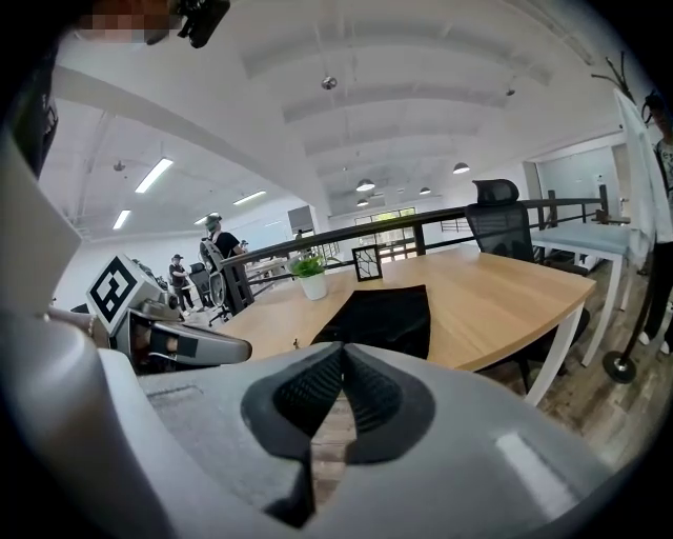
At what distance from the camera does the spot at pixel (346, 326) appear? A rough figure will do. Spell it out.
thirty-six centimetres

What distance separates the spot at pixel (293, 337) from the camera? A rough figure will do. Spell it out.
thirty-seven centimetres

What's the range from the camera to the spot at pixel (444, 304)? A rough figure will do. Spell it out.
thirty-five centimetres

Please compute the straight-line distance between the spot at pixel (444, 304) and the spot at pixel (346, 326). A rough figure will do. Spell it out.
twenty-five centimetres

Could you work out the distance between the spot at pixel (285, 121) and the spot at pixel (293, 337)? A rough figure will do. Spell it out.
three hundred ninety-three centimetres

I'd like the distance from the camera to the spot at pixel (285, 121). A rough figure will do. Spell it out.
two hundred fifty-two centimetres

Which of these is closer to the viewer: the spot at pixel (436, 226) or the spot at pixel (277, 125)?
the spot at pixel (277, 125)

Along the viewing direction, how far away is the spot at pixel (259, 341)? A rough figure will do. Spell it out.
thirty-seven centimetres

